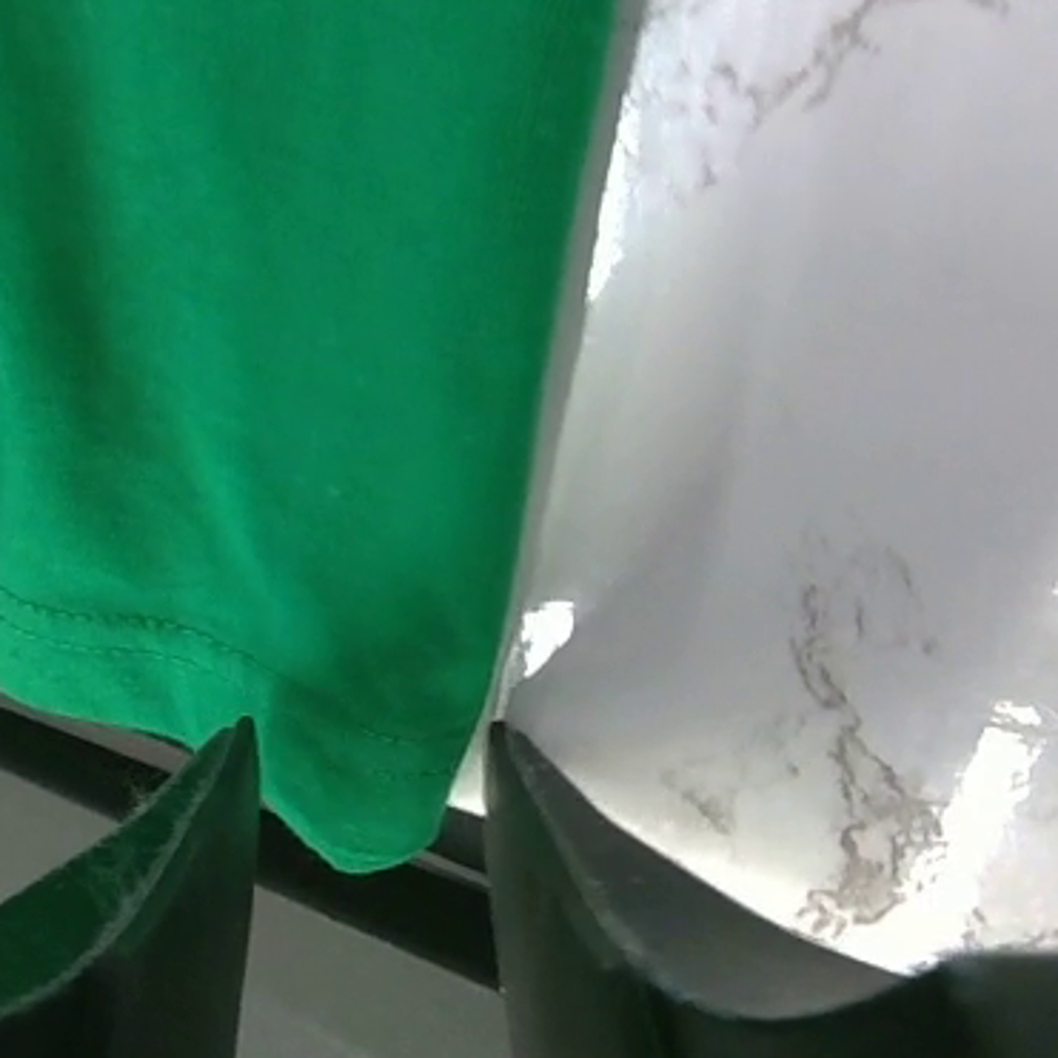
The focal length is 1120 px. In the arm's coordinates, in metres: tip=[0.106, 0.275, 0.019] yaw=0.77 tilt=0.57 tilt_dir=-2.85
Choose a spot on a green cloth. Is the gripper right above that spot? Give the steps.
Green cloth: at (84, 269)
Where the gripper would land: (371, 754)
Error right in the picture: about -0.036 m
Error up in the picture: about 0.060 m
Picture right, in the arm's axes = (cos(yaw), sin(yaw)) = (cos(0.77), sin(0.77)) = (0.718, 0.696)
Picture up, in the arm's axes = (-sin(yaw), cos(yaw)) = (-0.696, 0.718)
Move = error right * picture right + error up * picture up = -0.036 * (0.718, 0.696) + 0.060 * (-0.696, 0.718) = (-0.068, 0.018) m
Goal = tip + move = (0.106, 0.275) + (-0.068, 0.018) = (0.038, 0.293) m
Distance to move = sqrt((-0.068)^2 + 0.018^2) = 0.070 m
Lined up (within 0.02 m)? 0.070 >= 0.02, so no
